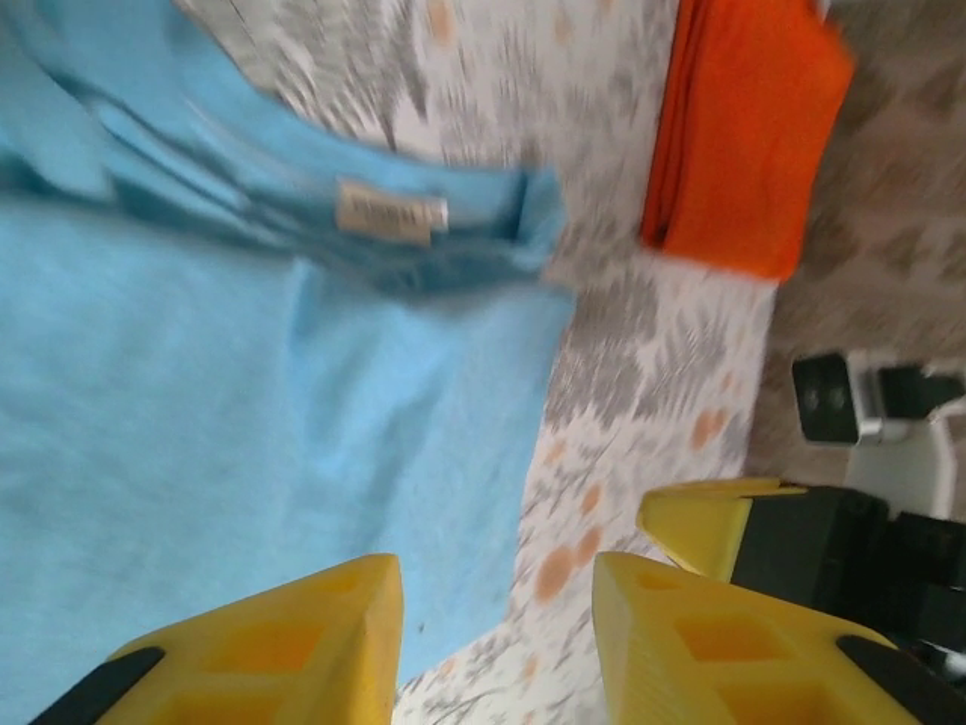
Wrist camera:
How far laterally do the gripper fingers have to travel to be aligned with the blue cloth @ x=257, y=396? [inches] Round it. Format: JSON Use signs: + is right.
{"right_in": -3}
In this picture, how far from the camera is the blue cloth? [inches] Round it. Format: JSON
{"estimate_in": 7}
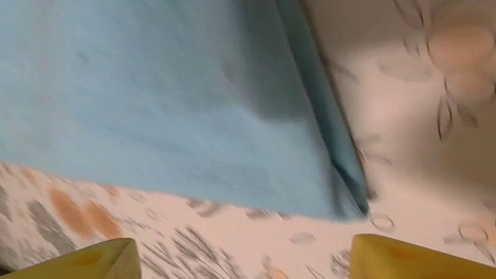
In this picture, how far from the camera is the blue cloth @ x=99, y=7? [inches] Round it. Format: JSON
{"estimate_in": 5}
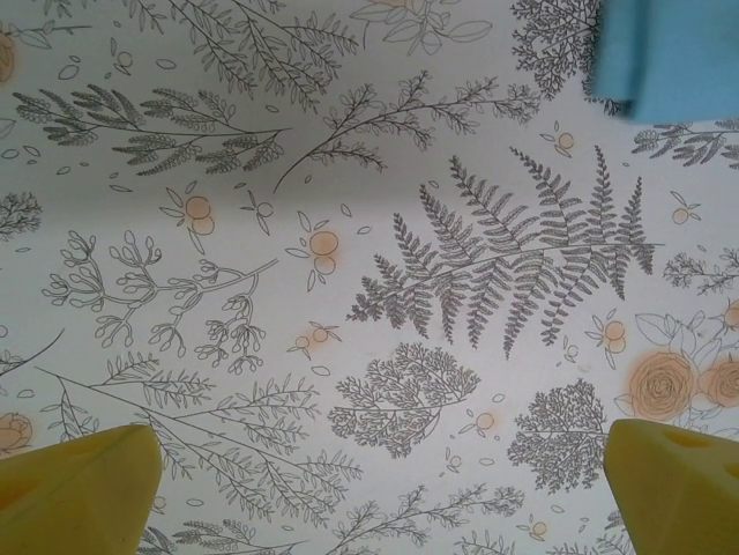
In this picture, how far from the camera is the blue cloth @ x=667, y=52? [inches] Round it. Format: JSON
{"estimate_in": 8}
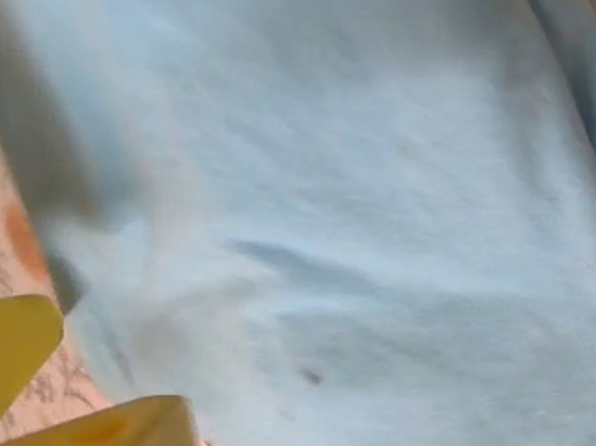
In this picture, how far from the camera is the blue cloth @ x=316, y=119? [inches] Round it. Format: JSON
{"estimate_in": 6}
